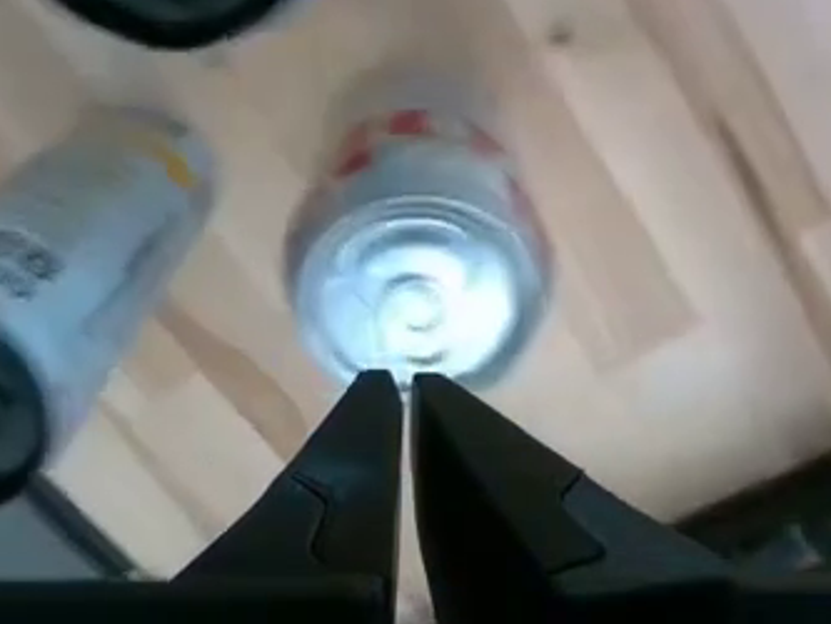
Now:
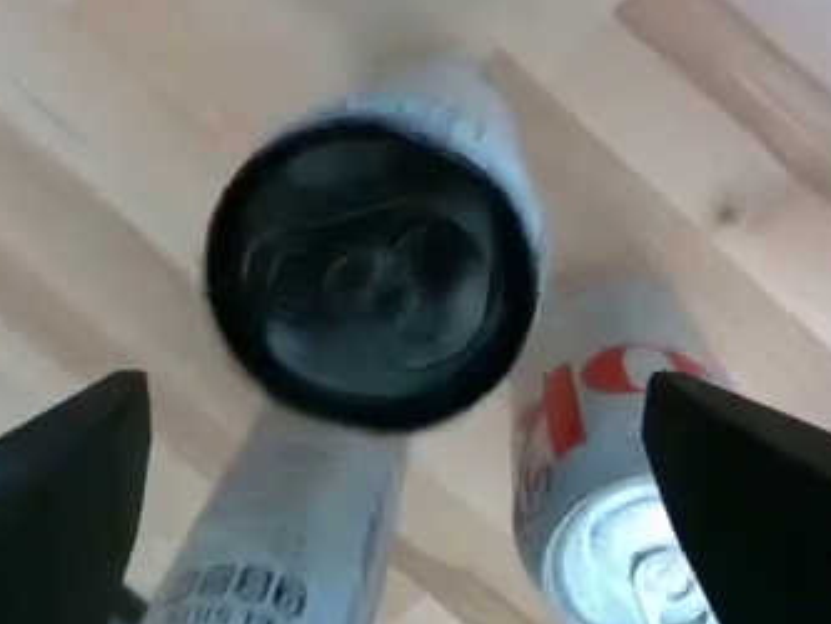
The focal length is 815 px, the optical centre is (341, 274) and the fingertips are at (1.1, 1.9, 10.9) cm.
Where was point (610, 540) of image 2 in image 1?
[367, 259]
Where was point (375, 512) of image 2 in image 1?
[154, 236]
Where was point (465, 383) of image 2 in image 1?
[237, 13]
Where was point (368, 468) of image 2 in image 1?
[155, 195]
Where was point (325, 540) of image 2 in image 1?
[93, 238]
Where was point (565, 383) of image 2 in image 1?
[363, 129]
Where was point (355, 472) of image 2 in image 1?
[140, 194]
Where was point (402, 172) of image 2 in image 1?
out of view
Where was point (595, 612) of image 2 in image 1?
[339, 329]
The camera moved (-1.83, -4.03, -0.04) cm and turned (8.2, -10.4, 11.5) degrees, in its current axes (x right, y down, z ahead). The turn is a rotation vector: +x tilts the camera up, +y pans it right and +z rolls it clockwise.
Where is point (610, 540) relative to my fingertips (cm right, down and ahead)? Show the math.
Match in image 1: (367, 259)
Lens distortion: small
Corrected for the turn = (367, 259) rotated by (-8.2, 10.4, -11.5) degrees = (526, 356)
Shift in y = 356 − 540 = -184 px
Pixels from centre = 356 − 274 = 82 px
Depth = (focal length × move down − pixels from centre × move ahead) / shift = (815 × (-4.03) − 82 × (-0.04)) / (-184) = (-3284.45 − (-3.28)) / (-184) = -3281.17 / (-184) = 17.8 cm
Right of the camera = (x − centre x) × depth / focal length = (610 − 341) × 17.8 / 815 = 5.9 cm
Down from the camera = (y − centre y) × depth / focal length = (540 − 274) × 17.8 / 815 = 5.8 cm
From the fingertips = (right, down, depth) − fingertips = (5.9, 5.8, 17.8) − (1.1, 1.9, 10.9) = (4.8, 3.9, 6.9) cm
Is that point where the fingertips would close? no
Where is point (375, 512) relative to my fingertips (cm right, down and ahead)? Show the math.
Match in image 1: (154, 236)
Lens distortion: small
Corrected for the turn = (154, 236) rotated by (-8.2, 10.4, -11.5) degrees = (312, 375)
Shift in y = 375 − 512 = -137 px
Pixels from centre = 375 − 274 = 101 px
Depth = (focal length × move down − pixels from centre × move ahead) / shift = (815 × (-4.03) − 101 × (-0.04)) / (-137) = (-3284.45 − (-4.04)) / (-137) = -3280.41 / (-137) = 23.9 cm
Right of the camera = (x − centre x) × depth / focal length = (375 − 341) × 23.9 / 815 = 1.0 cm
Down from the camera = (y − centre y) × depth / focal length = (512 − 274) × 23.9 / 815 = 7.0 cm
From the fingertips = (right, down, depth) − fingertips = (1.0, 7.0, 23.9) − (1.1, 1.9, 10.9) = (-0.1, 5.1, 13.0) cm
Is that point where the fingertips would close? no
